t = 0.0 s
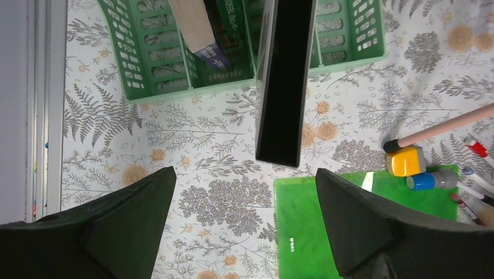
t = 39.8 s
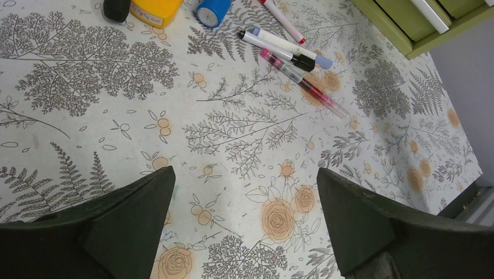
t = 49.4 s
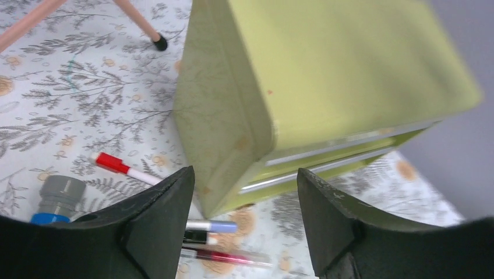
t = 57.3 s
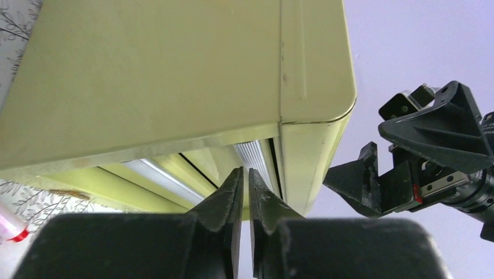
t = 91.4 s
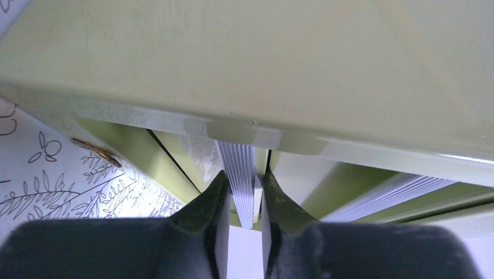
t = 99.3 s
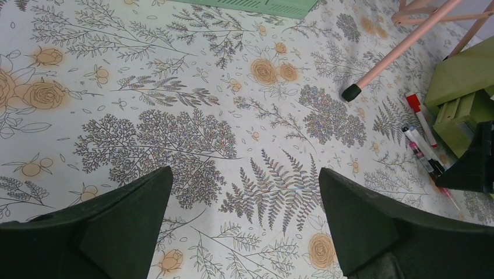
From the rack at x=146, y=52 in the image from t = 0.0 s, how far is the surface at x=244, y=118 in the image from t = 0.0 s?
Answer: Approximately 178 millimetres
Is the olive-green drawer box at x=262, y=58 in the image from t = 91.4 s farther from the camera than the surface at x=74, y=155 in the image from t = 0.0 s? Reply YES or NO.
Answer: NO
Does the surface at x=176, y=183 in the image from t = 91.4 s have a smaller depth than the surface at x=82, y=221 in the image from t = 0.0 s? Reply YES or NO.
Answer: NO
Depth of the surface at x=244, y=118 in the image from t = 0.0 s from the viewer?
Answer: Approximately 399 millimetres
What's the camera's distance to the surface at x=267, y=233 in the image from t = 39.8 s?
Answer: Approximately 245 millimetres
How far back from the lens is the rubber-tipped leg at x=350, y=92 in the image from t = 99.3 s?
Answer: Approximately 377 millimetres
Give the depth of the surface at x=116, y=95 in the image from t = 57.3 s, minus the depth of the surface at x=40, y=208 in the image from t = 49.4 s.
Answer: -97 millimetres
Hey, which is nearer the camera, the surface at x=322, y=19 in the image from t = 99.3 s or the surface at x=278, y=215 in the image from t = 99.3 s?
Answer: The surface at x=278, y=215 in the image from t = 99.3 s
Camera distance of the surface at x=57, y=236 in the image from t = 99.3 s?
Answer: Approximately 60 millimetres
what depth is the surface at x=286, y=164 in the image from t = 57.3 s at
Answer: Approximately 124 millimetres
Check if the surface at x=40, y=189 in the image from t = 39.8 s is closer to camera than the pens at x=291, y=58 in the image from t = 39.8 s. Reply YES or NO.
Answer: YES
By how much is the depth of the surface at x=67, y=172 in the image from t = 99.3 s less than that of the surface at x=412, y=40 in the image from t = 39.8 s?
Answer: 241 millimetres
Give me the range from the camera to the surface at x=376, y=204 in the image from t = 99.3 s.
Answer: Approximately 89 millimetres
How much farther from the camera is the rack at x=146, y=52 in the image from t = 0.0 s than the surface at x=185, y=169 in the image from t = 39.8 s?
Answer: 151 millimetres
